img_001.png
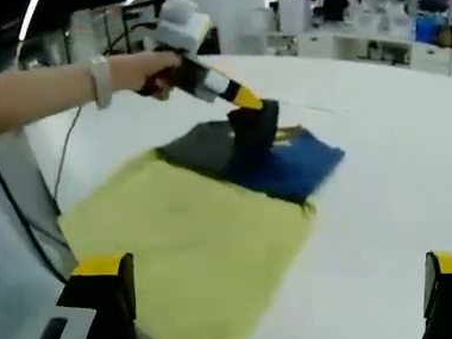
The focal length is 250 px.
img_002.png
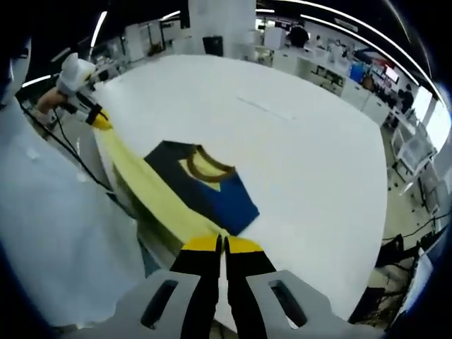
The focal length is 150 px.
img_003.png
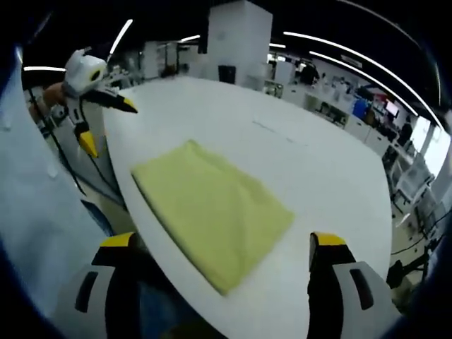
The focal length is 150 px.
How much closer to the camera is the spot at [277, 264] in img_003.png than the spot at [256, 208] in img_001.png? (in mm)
129 mm.
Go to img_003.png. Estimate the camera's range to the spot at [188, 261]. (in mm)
210 mm.
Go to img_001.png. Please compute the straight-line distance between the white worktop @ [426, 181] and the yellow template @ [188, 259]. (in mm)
361 mm.
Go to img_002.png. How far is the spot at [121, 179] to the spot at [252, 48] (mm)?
3206 mm.
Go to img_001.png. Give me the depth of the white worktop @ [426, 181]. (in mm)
299 mm.
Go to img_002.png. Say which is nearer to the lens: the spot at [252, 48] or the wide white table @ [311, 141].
The wide white table @ [311, 141].
